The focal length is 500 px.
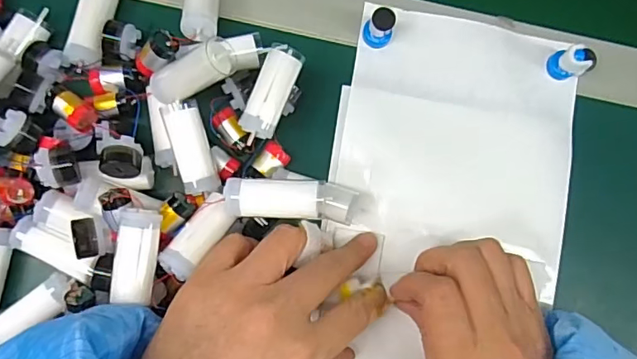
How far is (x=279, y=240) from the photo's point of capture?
262mm

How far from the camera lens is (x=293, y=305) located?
0.240 meters

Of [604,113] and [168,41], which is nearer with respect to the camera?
[168,41]

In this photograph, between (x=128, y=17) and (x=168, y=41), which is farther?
(x=128, y=17)

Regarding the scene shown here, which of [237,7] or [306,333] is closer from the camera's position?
[306,333]

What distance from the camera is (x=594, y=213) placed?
32.5 cm

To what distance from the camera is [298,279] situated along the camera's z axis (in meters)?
0.255

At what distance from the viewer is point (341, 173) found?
1.043ft

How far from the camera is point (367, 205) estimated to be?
1.032 feet

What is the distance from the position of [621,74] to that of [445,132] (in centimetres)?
13.1

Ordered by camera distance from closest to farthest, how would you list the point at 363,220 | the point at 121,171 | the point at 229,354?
1. the point at 229,354
2. the point at 121,171
3. the point at 363,220

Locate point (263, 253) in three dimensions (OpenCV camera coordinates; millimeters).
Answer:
(-28, 38, 256)

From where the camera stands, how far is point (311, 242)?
277mm

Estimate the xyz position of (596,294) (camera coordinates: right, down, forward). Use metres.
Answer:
(0.181, 0.075, 0.319)

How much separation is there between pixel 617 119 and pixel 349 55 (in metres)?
0.187

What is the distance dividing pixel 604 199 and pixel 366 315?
0.185 m

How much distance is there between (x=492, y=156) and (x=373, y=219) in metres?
0.091

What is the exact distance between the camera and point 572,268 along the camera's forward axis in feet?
1.048

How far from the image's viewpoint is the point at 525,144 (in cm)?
32.7

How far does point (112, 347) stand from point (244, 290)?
62mm

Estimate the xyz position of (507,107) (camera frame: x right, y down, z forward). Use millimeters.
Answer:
(125, -47, 329)

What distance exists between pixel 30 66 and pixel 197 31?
98mm

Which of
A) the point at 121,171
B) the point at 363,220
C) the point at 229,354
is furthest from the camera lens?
the point at 363,220
